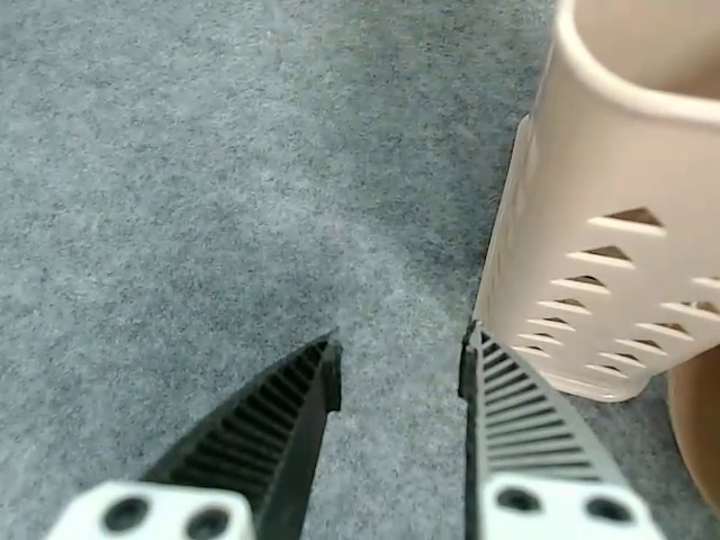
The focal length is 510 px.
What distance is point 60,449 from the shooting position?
0.207m

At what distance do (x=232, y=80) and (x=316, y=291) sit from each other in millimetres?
146

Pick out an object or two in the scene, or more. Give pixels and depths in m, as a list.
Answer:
- basket [608, 224]: 0.096 m

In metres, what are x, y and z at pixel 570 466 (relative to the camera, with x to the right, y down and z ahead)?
(0.035, 0.032, 0.083)

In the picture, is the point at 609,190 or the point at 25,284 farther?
the point at 25,284

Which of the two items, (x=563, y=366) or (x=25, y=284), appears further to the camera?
(x=25, y=284)

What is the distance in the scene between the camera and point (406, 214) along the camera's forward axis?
0.808 feet

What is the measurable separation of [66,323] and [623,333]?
0.739 ft

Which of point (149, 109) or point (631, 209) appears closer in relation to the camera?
point (631, 209)

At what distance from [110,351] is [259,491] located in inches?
6.62

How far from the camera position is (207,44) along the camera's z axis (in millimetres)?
310

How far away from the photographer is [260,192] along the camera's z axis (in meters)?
0.258

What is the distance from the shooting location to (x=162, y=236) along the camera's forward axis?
250 millimetres

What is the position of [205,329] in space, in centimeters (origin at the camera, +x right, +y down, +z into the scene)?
(-6.7, 2.7, 22.7)

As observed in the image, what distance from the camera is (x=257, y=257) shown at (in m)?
0.242

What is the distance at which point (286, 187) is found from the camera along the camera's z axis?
0.849 feet

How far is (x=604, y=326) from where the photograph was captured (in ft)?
0.449

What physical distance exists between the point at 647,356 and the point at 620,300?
0.113 feet
